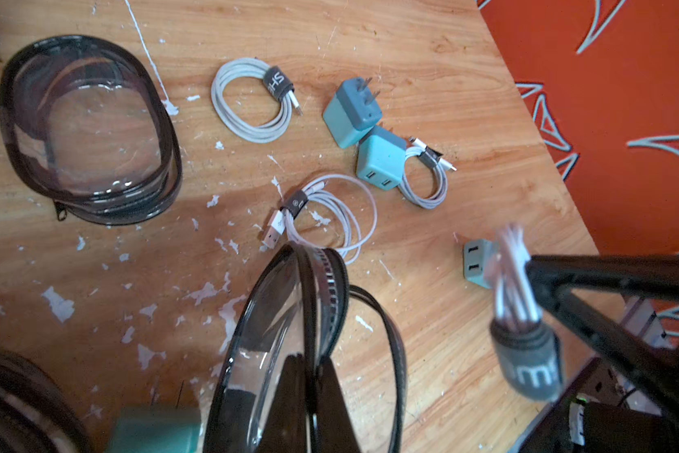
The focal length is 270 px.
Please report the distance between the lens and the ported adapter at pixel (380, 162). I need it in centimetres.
Looks like 25.2 centimetres.
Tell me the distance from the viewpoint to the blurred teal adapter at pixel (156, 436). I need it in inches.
It's roughly 5.3 inches from the lens.
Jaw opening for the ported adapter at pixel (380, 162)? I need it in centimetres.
I'd say 4.7 centimetres.
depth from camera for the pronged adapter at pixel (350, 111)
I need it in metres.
0.238 metres, roughly.
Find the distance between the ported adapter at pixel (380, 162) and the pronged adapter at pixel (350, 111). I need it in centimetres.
That's roughly 5.1 centimetres.
